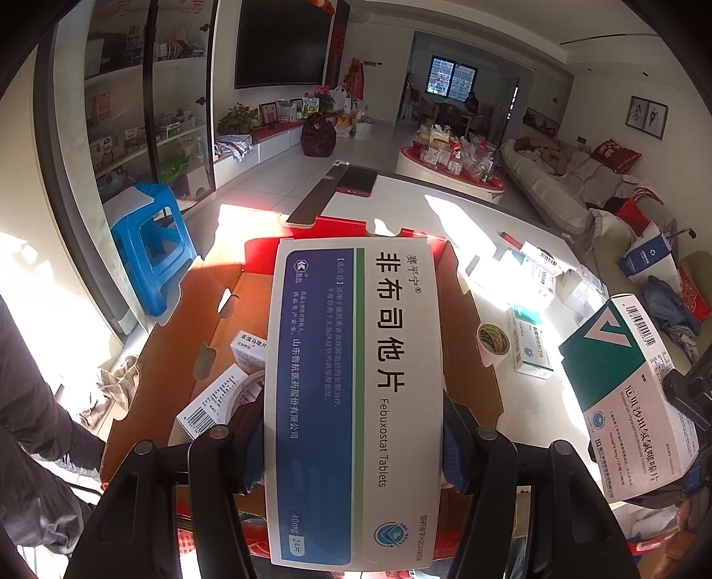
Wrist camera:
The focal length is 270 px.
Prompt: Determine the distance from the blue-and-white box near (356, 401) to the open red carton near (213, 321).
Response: 226 mm

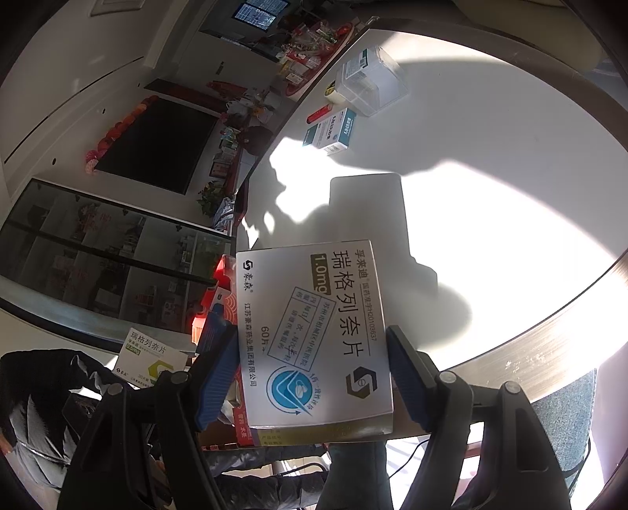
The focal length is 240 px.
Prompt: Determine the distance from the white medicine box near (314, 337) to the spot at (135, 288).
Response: 1691 mm

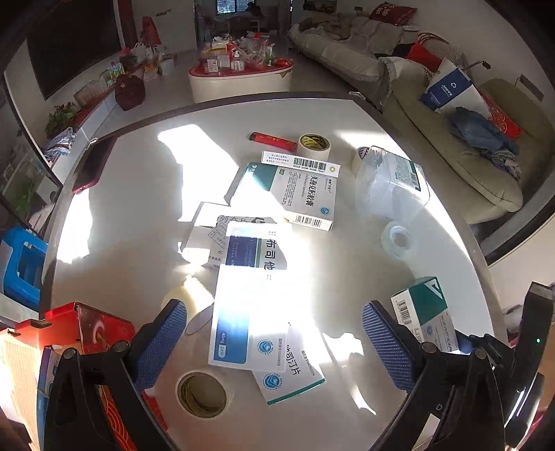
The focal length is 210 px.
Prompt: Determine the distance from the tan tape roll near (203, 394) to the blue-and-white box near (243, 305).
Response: 99 mm

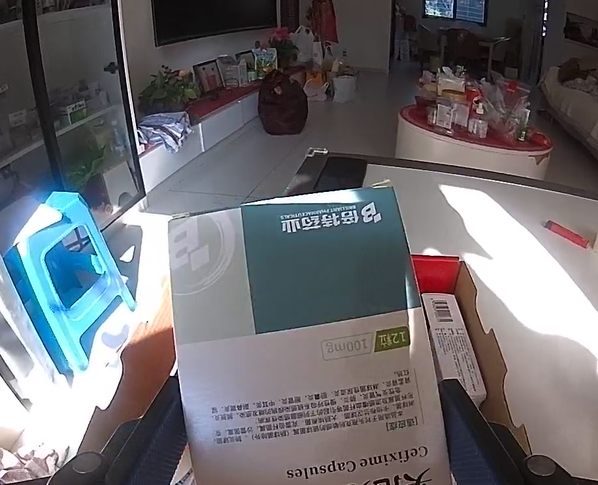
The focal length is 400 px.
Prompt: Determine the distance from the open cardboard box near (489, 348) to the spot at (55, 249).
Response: 1346 mm

